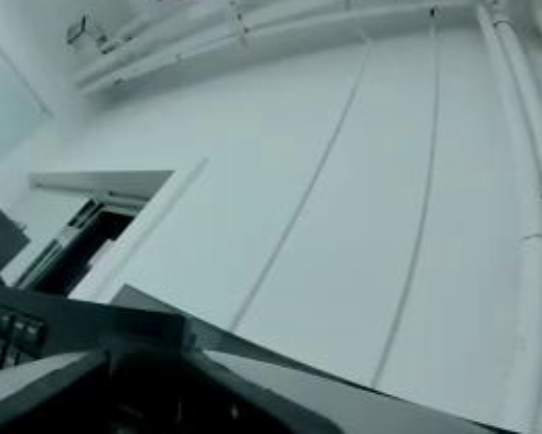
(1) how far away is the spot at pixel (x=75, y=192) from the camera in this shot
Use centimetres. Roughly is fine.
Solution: 193 centimetres
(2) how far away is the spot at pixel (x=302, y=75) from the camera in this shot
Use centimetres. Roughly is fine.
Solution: 151 centimetres
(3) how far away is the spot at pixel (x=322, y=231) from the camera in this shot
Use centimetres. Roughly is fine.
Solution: 80 centimetres
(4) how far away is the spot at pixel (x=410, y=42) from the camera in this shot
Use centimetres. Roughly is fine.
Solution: 137 centimetres
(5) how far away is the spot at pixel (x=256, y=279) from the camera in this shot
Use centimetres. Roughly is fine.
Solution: 76 centimetres
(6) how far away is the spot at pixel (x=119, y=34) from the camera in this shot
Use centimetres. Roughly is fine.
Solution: 239 centimetres
